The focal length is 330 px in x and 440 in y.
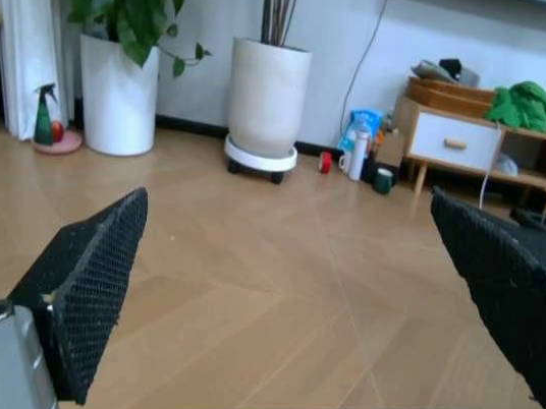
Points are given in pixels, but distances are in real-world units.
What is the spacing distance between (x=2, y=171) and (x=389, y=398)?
1.501 m

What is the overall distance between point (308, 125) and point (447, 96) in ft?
2.519

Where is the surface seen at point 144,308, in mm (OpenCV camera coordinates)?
(-342, 208, 861)

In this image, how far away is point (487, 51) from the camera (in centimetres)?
197.5

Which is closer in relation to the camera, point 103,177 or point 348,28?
point 103,177

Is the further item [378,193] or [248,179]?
[378,193]

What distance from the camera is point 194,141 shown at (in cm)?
194.0

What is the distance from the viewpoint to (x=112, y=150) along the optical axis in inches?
61.14

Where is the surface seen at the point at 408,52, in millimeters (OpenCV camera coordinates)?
(803, -675, 1969)

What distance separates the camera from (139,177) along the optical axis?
56.91 inches

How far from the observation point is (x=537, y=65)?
200.4cm

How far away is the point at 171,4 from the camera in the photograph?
1.786m

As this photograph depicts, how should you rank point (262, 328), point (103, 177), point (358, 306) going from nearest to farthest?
point (262, 328) < point (358, 306) < point (103, 177)

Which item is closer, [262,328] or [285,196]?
[262,328]

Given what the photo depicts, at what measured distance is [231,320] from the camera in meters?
0.896

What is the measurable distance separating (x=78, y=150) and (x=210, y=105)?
77.9cm

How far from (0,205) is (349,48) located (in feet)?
5.874

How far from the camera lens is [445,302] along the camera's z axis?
115.7 cm

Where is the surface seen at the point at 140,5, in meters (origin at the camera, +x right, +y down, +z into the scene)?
(-0.564, -0.635, 1.349)

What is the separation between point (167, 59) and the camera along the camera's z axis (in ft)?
6.334

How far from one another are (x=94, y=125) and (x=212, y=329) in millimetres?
1101

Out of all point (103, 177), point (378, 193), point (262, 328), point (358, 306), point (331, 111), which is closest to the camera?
point (262, 328)

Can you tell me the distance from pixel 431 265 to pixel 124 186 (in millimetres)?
1270
